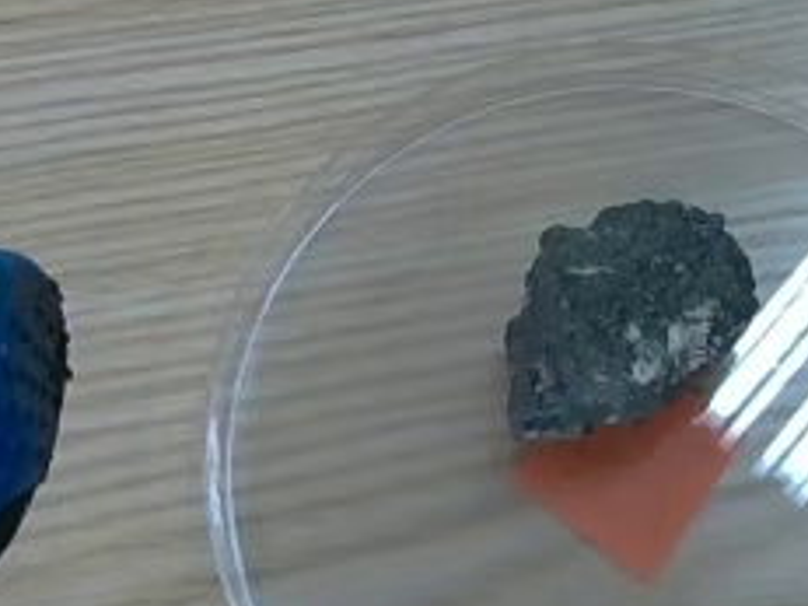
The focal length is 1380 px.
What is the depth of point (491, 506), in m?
0.157
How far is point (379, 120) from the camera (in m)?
0.175
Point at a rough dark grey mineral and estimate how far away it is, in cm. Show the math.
Location: (638, 295)
Opposite edges: (506, 346), (752, 278)
Apparent size = sqrt((752 - 506)^2 + (346 - 278)^2) = 255 px
Actual size: about 2.9 cm
Depth = focal length * actual size / apparent size = 1380 * 2.9 / 255 = 15.7 cm
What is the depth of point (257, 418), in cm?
16.2
